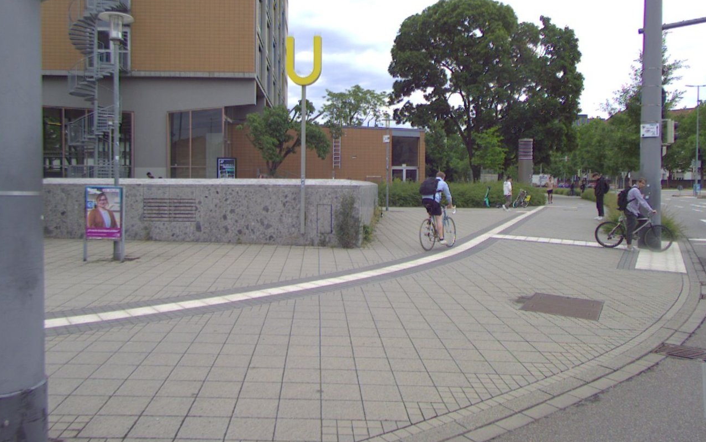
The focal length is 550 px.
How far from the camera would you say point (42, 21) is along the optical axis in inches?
113

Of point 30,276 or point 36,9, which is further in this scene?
point 30,276

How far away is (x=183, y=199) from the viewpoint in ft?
40.1

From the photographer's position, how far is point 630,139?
20.3 m

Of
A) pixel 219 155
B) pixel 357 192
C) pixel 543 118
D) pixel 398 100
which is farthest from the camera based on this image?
pixel 398 100

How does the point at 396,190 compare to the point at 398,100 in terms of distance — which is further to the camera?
the point at 398,100

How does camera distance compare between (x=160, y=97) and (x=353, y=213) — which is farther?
(x=160, y=97)

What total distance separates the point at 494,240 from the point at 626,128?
957cm

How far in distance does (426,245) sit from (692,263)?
17.6 ft

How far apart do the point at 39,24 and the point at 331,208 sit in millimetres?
9235

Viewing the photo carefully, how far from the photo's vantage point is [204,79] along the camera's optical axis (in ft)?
109

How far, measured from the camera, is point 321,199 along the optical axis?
11966 mm

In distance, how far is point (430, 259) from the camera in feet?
34.3

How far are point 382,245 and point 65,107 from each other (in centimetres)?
2865

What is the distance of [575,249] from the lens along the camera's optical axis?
12928 millimetres

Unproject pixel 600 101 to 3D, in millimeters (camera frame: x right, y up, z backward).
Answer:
(10341, 4805, -23117)

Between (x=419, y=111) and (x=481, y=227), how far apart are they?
4181cm

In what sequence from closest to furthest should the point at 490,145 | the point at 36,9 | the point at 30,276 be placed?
the point at 36,9 < the point at 30,276 < the point at 490,145

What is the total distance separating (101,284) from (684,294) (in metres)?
8.30

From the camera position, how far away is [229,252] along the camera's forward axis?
10502 mm

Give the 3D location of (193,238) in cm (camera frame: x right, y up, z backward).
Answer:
(-357, -38, -1221)

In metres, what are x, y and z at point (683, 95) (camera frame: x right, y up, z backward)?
(11.78, 4.28, -19.80)

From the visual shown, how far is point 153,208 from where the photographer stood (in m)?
12.3
